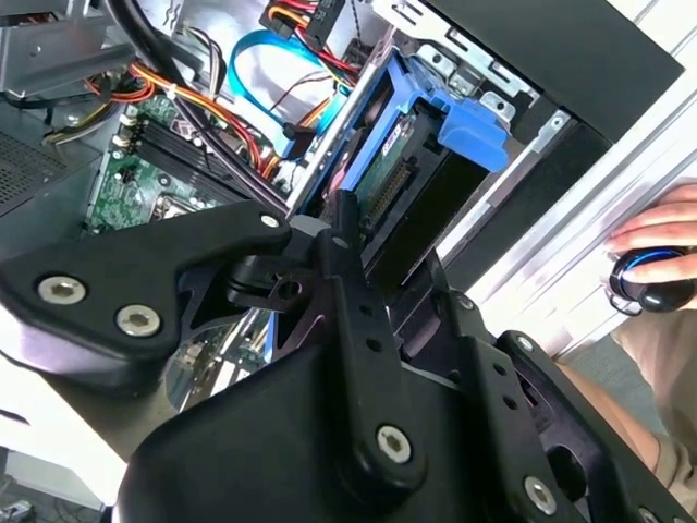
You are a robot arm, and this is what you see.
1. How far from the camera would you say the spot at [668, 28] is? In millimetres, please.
307 mm
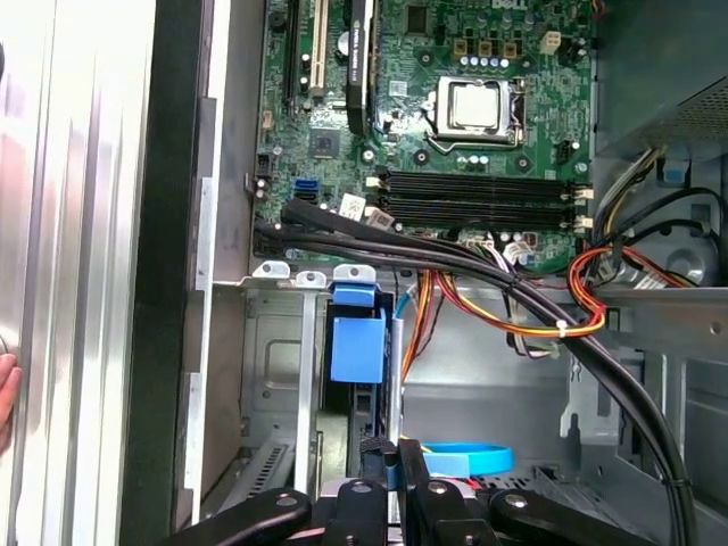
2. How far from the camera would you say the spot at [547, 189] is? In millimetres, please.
326 mm
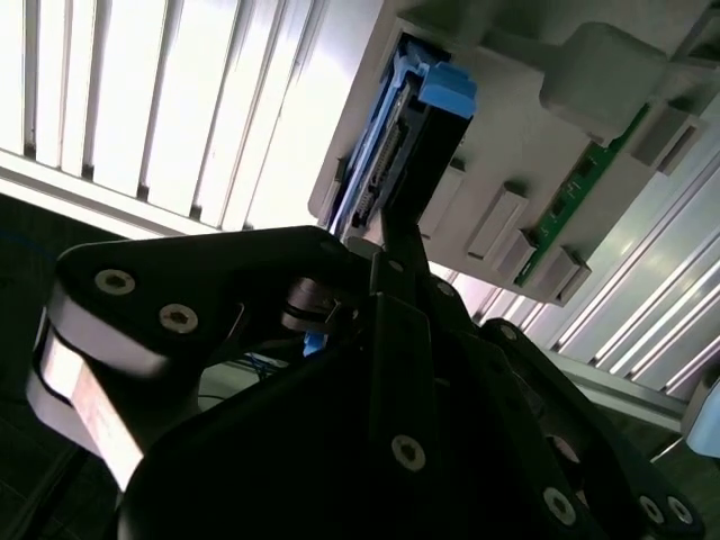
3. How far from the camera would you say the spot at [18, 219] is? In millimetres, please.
1252 mm
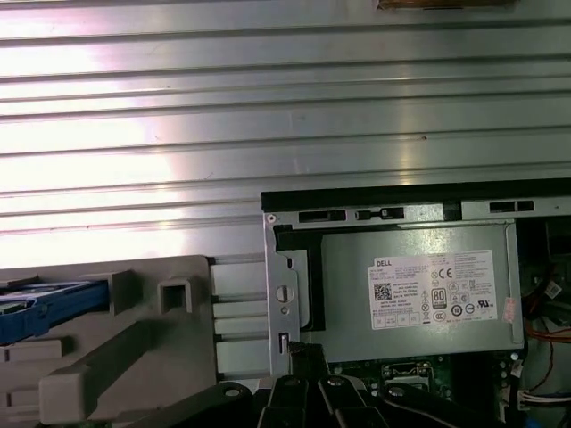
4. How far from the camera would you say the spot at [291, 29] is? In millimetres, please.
374 mm
